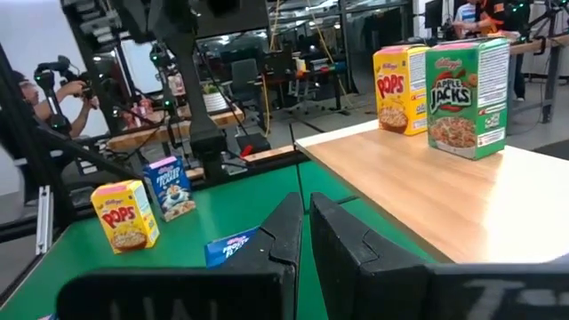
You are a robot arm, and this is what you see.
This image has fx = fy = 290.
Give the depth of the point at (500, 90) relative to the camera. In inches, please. About 11.4 in from the camera.
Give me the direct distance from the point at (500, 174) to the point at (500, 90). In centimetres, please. Around 8.6 cm.
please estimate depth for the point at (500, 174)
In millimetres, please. I'd estimate 279 mm.
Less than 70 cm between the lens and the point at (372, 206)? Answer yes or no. Yes.
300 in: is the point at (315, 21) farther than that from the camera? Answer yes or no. No.
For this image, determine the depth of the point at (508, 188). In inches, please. The depth is 10.0 in.
